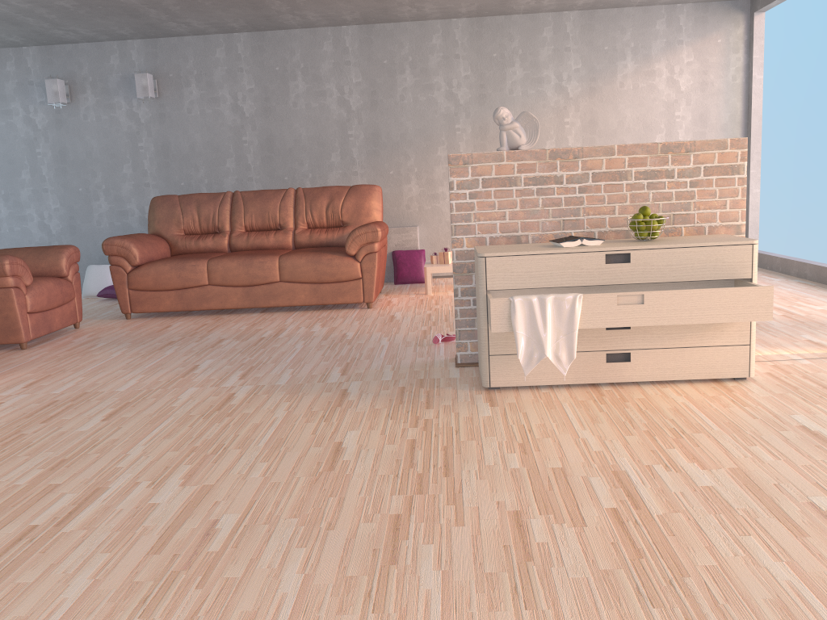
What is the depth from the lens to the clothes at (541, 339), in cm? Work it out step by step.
Opposite edges: (563, 293), (563, 377)
Physical size across the view ≈ 34.1 cm
Size in pixels = 377 - 293 = 84 px
Focal length ≈ 720 px
Depth = focal length × physical size / size in pixels = 720 × 34.1 / 84 = 292.3 cm
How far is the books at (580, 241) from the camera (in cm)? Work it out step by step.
Opposite edges: (552, 242), (602, 239)
Physical size across the view ≈ 22.5 cm
Size in pixels = √((602 - 552)² + (242 - 239)²) = 50 px
Depth = focal length × physical size / size in pixels = 720 × 22.5 / 50 = 324.0 cm
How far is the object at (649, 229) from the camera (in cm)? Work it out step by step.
Opposite edges: (627, 221), (666, 221)
Physical size across the view ≈ 17.6 cm
Size in pixels = 666 - 627 = 39 px
Depth = focal length × physical size / size in pixels = 720 × 17.6 / 39 = 324.9 cm
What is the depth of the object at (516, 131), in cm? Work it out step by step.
Opposite edges: (495, 122), (538, 122)
Physical size across the view ≈ 21.3 cm
Size in pixels = 538 - 495 = 43 px
Depth = focal length × physical size / size in pixels = 720 × 21.3 / 43 = 356.7 cm
